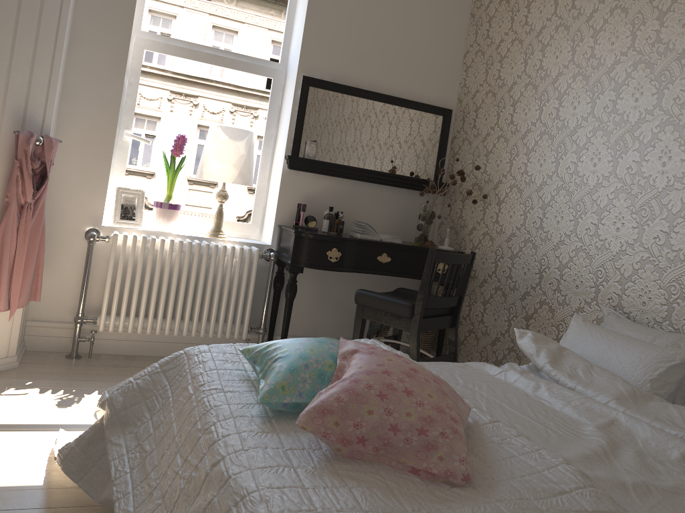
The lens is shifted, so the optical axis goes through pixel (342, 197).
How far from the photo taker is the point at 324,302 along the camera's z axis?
368 centimetres

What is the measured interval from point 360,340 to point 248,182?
1.62 meters

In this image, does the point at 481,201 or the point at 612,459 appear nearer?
the point at 612,459

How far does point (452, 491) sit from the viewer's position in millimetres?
1096

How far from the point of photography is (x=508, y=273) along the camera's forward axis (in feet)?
10.6

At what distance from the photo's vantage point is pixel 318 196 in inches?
143

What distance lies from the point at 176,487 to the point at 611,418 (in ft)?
3.90

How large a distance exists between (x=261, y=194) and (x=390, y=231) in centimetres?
86

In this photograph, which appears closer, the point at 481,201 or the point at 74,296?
the point at 74,296

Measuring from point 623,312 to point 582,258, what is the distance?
0.33m

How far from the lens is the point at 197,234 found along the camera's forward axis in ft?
11.6

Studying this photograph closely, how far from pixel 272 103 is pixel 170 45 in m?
0.70

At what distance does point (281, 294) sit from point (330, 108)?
118 cm

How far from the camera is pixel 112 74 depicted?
318 cm

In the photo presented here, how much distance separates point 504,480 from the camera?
3.78 ft

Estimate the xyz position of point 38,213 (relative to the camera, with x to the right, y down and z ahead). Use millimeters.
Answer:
(-1447, 77, 2808)

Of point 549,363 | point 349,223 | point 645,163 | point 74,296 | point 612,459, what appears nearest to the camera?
point 612,459

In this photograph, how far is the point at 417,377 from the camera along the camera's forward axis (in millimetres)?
1286

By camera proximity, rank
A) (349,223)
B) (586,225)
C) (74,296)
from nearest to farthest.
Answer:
(586,225), (74,296), (349,223)

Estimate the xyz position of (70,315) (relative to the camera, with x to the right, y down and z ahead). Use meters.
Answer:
(-1.45, 0.63, 3.16)

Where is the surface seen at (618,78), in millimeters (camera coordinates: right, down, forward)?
(1261, -543, 2698)

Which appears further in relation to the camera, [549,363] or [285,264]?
[285,264]

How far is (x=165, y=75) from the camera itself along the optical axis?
352cm
